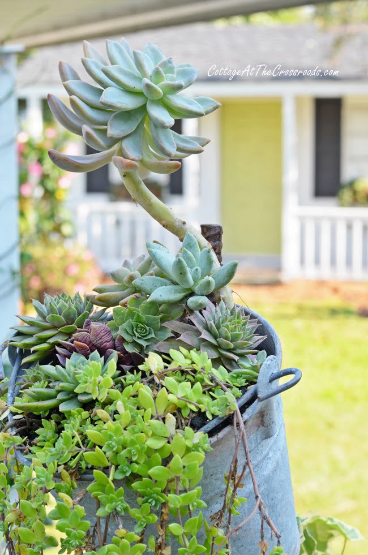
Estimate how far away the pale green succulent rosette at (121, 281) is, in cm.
103.6
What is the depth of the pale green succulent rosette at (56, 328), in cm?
98.9
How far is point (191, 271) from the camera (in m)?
0.93
